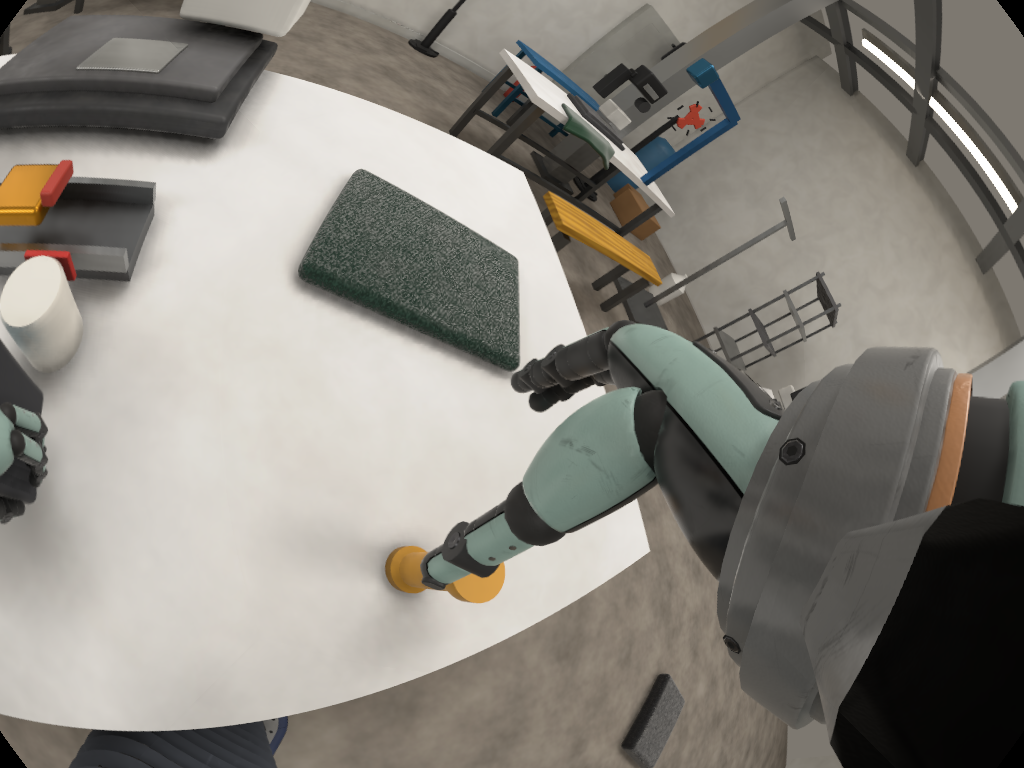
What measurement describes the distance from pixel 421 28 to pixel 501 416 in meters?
4.92

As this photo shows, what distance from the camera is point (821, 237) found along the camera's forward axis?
3.72m

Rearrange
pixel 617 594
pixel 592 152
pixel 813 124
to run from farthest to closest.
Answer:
1. pixel 813 124
2. pixel 592 152
3. pixel 617 594

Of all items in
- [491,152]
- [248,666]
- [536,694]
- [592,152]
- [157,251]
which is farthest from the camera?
[592,152]

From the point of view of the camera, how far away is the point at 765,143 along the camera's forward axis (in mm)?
4154

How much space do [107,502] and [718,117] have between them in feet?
25.28

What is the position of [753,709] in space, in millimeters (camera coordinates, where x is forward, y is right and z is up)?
(2309, 2618, -3529)

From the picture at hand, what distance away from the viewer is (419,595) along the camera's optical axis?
1.111ft

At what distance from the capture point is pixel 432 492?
1.321 feet

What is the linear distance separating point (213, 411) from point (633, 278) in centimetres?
391.1

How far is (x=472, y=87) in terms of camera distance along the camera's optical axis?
3281 millimetres

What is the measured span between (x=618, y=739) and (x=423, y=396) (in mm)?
2107

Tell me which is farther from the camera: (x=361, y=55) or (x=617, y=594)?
(x=361, y=55)

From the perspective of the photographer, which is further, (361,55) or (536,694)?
(361,55)

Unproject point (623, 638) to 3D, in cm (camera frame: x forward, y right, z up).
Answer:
(157.9, 58.4, -133.4)

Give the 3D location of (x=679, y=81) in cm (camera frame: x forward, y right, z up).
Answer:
(228.0, 147.3, 266.0)

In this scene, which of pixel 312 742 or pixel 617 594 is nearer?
pixel 312 742

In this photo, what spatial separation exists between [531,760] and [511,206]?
6.423ft

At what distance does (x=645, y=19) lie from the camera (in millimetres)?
2923

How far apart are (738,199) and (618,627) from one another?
19.673 ft

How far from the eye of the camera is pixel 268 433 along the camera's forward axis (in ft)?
1.00

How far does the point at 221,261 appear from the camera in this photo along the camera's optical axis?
317 millimetres

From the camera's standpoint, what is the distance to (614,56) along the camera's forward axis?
11.529 ft
